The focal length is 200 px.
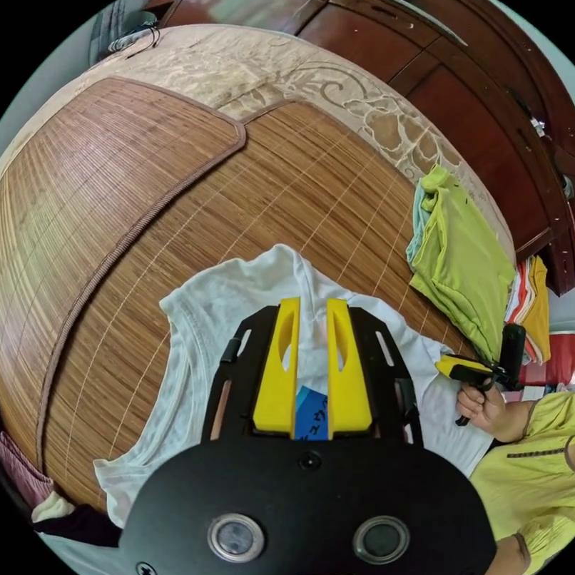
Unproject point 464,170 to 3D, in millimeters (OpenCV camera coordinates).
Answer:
(496, -362, 381)

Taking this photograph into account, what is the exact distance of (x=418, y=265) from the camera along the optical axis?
0.977 ft

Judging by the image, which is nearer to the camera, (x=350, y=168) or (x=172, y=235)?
(x=172, y=235)

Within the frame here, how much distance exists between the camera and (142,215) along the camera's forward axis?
23.1 cm

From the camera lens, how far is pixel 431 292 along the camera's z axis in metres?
0.313

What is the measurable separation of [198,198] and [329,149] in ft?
0.900

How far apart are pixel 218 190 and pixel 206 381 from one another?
25.8cm

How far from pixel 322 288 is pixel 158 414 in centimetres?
26.5

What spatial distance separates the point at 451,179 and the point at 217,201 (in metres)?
0.532

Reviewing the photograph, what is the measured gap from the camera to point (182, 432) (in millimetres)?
186

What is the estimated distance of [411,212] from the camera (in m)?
0.385

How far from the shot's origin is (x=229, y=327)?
23.2 cm

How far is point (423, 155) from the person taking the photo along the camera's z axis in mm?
390

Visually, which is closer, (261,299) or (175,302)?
(175,302)

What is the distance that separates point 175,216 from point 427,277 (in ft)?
1.346

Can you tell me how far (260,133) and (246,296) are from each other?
0.310m

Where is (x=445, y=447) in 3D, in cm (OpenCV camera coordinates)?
(36.7, 37.8, 27.7)

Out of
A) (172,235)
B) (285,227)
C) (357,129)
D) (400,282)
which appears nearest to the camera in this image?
(172,235)

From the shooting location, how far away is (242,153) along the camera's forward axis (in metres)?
0.297

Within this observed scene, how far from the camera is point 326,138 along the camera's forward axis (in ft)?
1.179

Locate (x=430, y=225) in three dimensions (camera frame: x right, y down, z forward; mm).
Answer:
(278, -131, 325)

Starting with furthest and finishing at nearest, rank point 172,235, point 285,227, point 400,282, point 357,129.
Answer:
point 357,129
point 400,282
point 285,227
point 172,235

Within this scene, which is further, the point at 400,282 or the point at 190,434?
the point at 400,282
